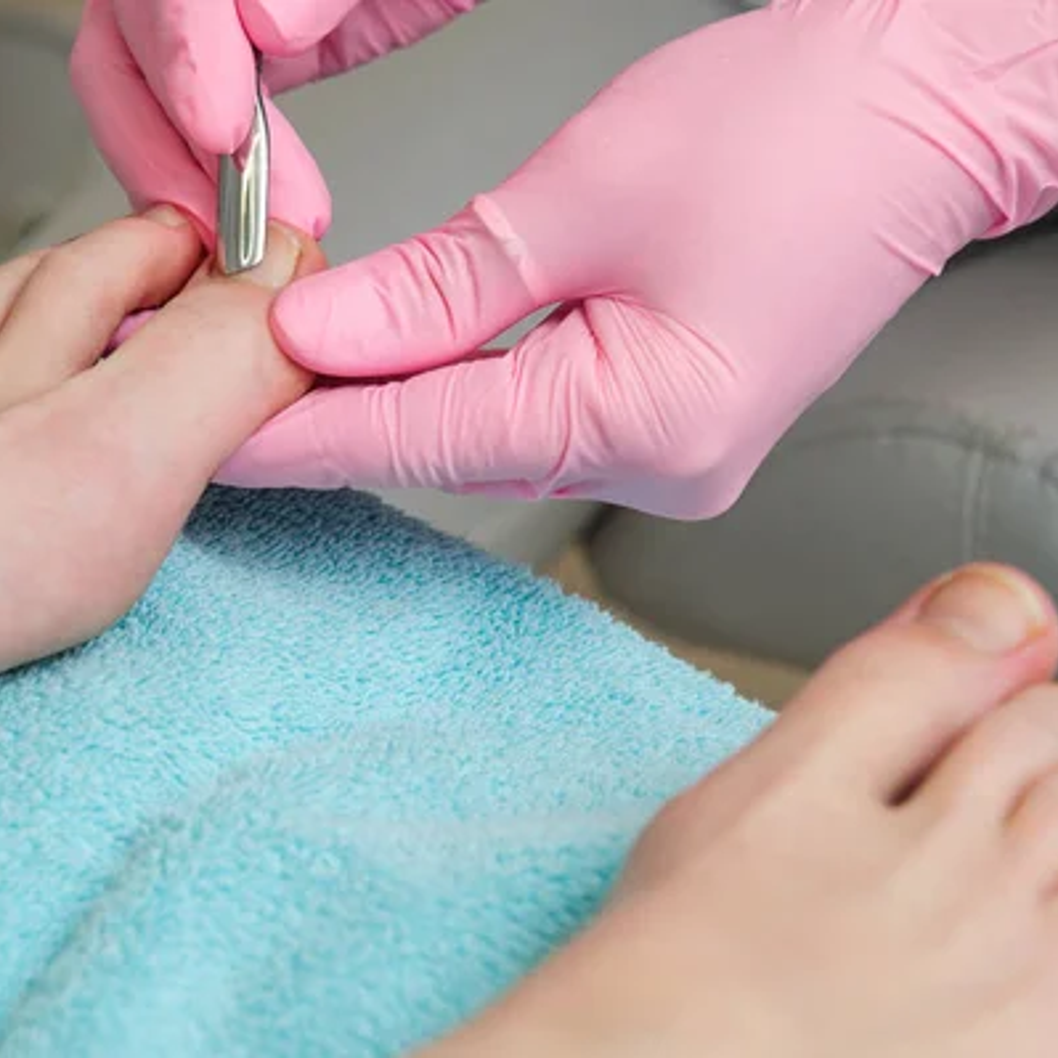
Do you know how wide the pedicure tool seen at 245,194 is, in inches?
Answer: 0.3 inches
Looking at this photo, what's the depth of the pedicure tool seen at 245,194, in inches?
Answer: 15.1 inches
